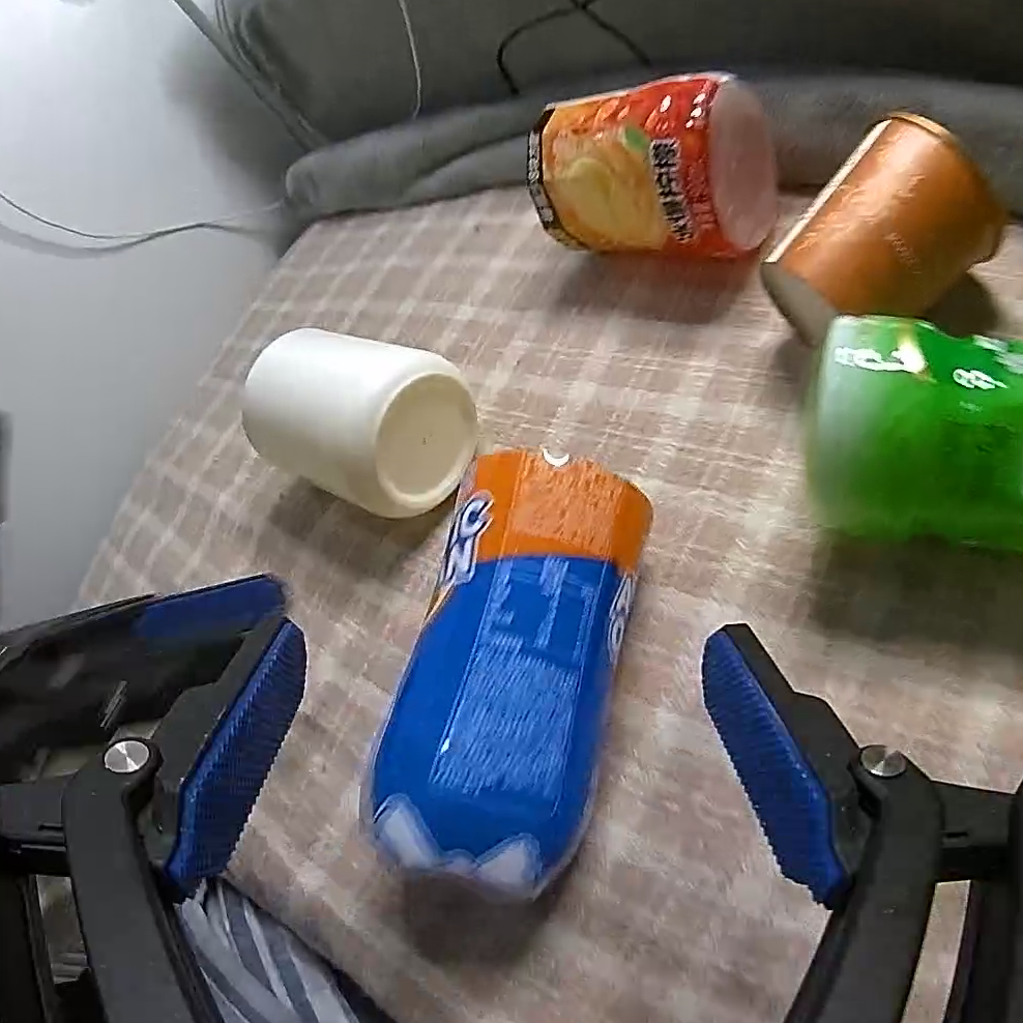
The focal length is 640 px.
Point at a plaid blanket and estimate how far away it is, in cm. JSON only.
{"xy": [623, 1006], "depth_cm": 13.7}
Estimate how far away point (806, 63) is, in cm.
25.3
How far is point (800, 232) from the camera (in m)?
0.195
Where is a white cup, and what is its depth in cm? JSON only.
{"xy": [376, 422], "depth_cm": 23.6}
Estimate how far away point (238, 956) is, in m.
0.204
